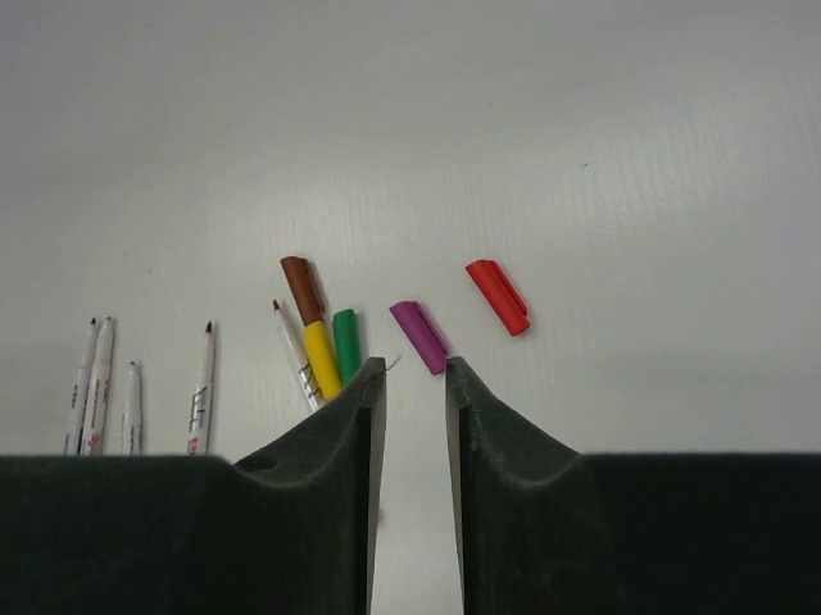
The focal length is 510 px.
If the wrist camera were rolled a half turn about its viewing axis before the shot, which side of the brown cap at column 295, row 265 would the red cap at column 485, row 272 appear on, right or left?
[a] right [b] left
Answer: b
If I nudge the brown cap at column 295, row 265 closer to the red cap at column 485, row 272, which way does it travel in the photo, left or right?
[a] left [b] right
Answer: b
